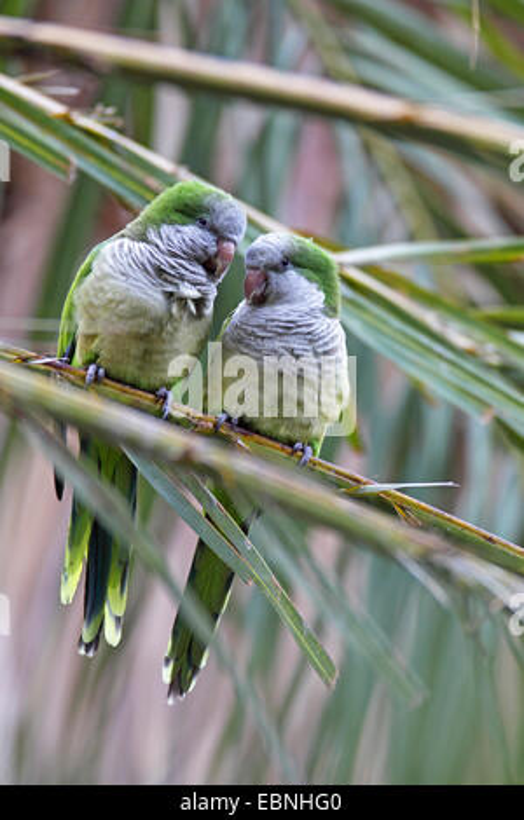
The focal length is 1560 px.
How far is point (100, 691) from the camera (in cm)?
104.2
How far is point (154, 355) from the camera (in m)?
0.876
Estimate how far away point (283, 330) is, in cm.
92.1
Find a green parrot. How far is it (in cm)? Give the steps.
Pixel: (140, 349)
Edges: (81, 653), (182, 182)
Apparent size = sqrt((182 - 81)^2 + (653 - 182)^2) = 482 px
Real size ≈ 27.0 cm
Depth = focal length * real size / apparent size = 1560 * 27.0 / 482 = 87.4 cm
